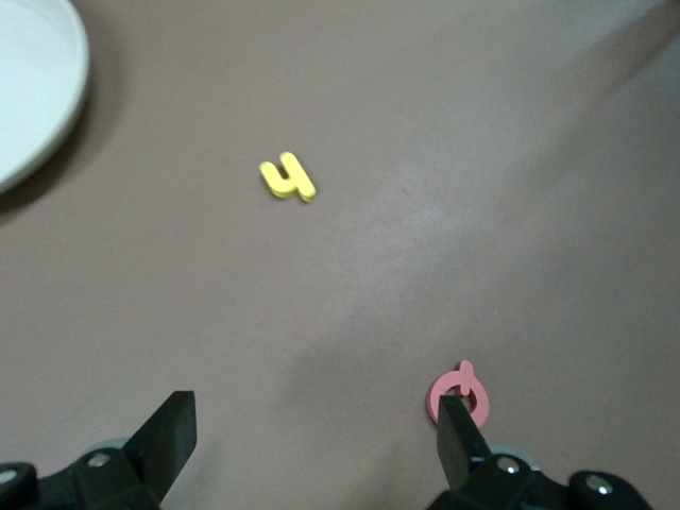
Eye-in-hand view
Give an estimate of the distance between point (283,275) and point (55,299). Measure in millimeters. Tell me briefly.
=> As the crow flies, point (283,275) to point (55,299) is 131 millimeters.
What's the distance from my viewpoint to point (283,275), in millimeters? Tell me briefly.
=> The estimated depth of point (283,275) from the camera is 246 millimeters.
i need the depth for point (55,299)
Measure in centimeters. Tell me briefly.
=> The depth of point (55,299) is 23.5 centimeters.
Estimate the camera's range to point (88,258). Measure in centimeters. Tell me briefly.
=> Measured from the camera, point (88,258) is 24.2 centimeters away.
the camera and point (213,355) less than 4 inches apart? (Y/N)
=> N
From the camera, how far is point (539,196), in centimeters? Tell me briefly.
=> The distance from the camera to point (539,196) is 26.9 centimeters.
